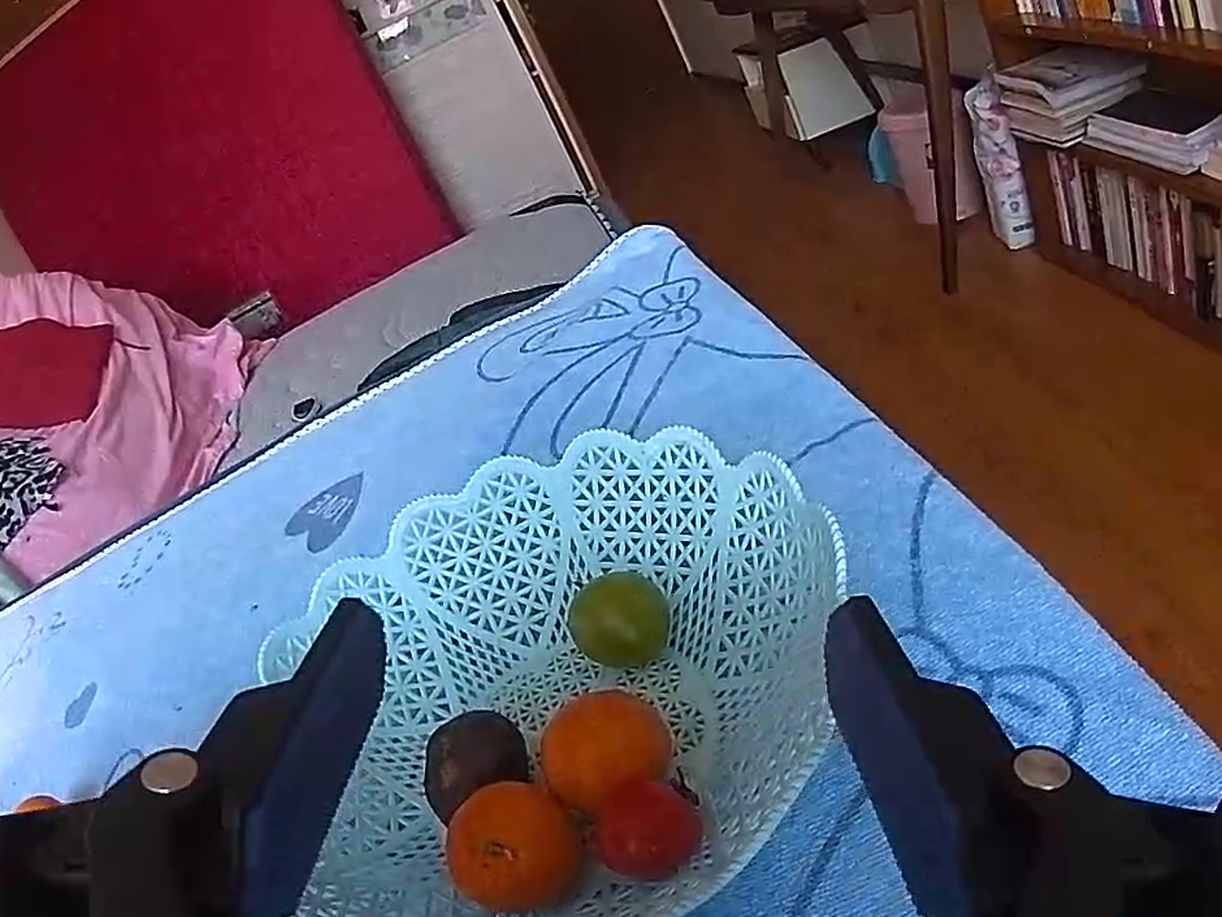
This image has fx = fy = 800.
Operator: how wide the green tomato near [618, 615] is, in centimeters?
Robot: about 3.5 cm
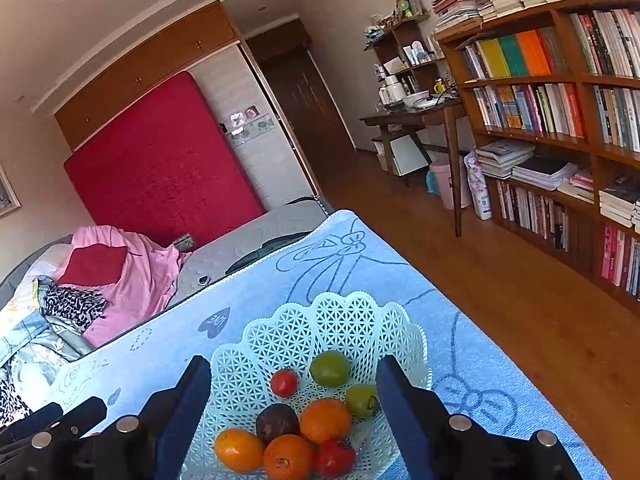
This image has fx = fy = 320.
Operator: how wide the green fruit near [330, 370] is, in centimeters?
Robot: about 3.5 cm
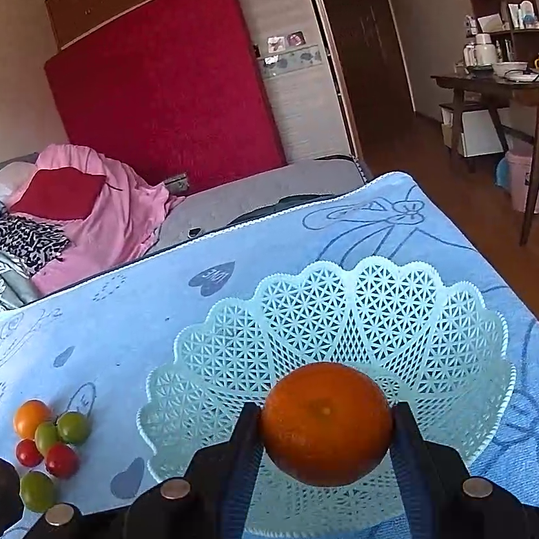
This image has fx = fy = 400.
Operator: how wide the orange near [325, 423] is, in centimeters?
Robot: about 3.8 cm
